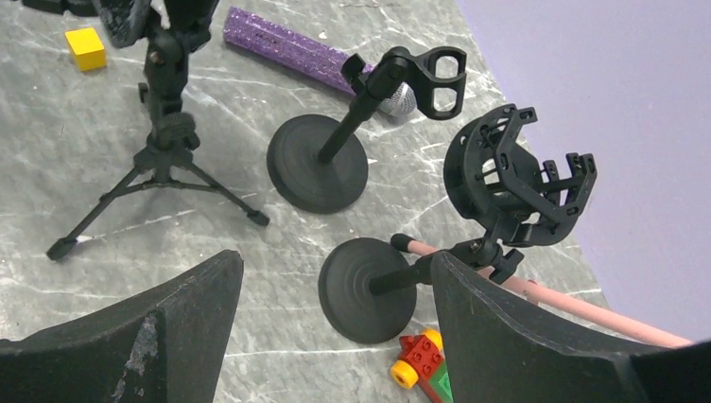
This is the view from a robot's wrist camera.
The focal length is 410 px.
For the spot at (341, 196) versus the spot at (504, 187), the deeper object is the spot at (341, 196).
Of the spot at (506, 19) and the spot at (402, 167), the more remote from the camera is the spot at (506, 19).
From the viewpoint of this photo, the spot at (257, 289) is 0.389 meters away.
